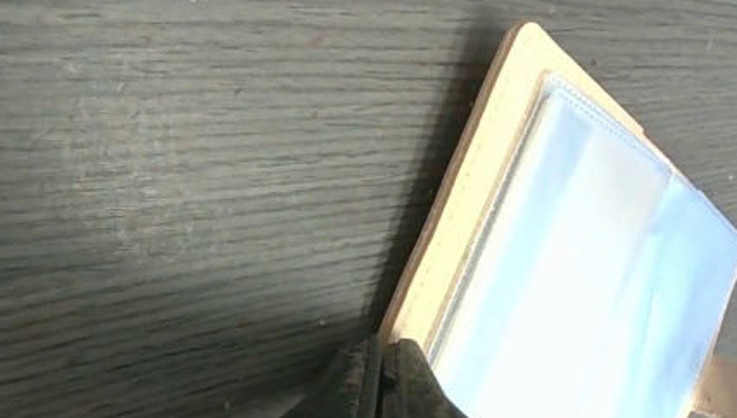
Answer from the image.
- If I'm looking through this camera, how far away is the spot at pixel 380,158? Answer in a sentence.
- The range from the camera to the spot at pixel 380,158 is 145 millimetres.
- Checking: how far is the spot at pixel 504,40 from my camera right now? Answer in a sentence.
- The z-distance from the camera to the spot at pixel 504,40 is 159 millimetres.
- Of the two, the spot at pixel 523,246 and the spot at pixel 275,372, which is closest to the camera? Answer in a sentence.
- Measured from the camera, the closer of the spot at pixel 523,246 and the spot at pixel 275,372 is the spot at pixel 275,372.
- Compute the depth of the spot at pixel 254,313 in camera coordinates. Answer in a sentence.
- The depth of the spot at pixel 254,313 is 132 millimetres.
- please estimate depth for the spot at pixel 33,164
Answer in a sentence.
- The spot at pixel 33,164 has a depth from the camera of 104 millimetres.
